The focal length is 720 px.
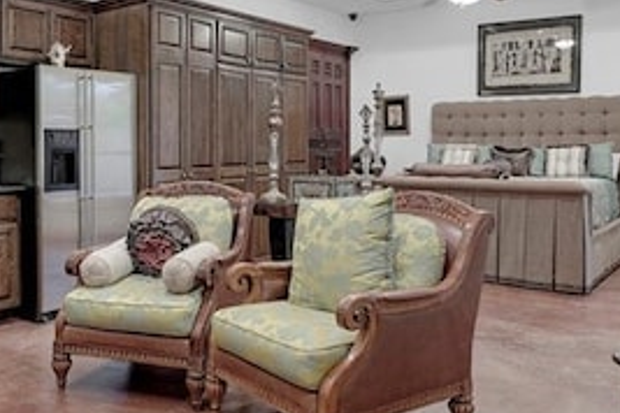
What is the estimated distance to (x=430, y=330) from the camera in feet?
9.56

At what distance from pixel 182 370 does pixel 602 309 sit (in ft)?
10.7

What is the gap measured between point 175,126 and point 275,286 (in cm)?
242

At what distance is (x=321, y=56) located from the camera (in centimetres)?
851

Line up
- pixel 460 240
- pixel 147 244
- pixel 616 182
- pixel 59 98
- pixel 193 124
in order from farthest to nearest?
pixel 616 182, pixel 193 124, pixel 59 98, pixel 147 244, pixel 460 240

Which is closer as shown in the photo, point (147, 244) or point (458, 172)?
point (147, 244)

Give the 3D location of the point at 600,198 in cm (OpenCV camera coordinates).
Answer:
(235, -11, 641)

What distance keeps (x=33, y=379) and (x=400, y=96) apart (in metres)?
6.43

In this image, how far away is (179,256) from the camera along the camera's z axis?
3.44m

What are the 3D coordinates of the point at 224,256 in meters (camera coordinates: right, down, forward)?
(-0.43, 0.23, 3.48)

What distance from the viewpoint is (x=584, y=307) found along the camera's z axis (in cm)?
547

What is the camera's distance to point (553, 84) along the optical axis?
8.13 metres

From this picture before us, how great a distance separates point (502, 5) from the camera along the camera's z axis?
27.2 ft

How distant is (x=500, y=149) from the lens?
8039 mm

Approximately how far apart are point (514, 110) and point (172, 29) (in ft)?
14.2

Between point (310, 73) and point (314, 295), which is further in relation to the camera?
point (310, 73)

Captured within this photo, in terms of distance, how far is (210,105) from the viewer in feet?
18.9

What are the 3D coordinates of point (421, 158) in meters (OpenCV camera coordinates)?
(1.27, -0.60, 8.82)

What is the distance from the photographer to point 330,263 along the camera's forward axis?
311cm

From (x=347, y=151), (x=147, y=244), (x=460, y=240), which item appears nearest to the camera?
(x=460, y=240)

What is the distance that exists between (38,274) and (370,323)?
274cm

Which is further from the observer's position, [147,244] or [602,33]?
[602,33]

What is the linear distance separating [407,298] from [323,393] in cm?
46
